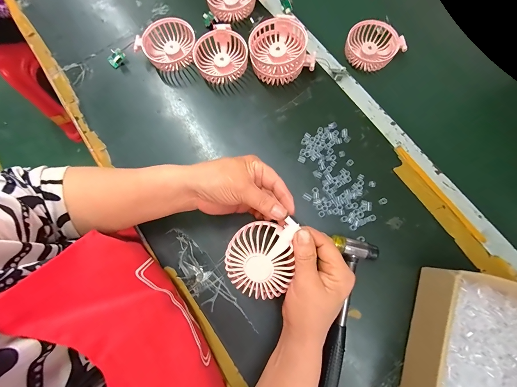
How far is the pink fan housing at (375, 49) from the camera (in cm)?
44.2
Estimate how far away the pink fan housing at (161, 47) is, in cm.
43.1
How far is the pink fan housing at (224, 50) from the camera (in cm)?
42.2
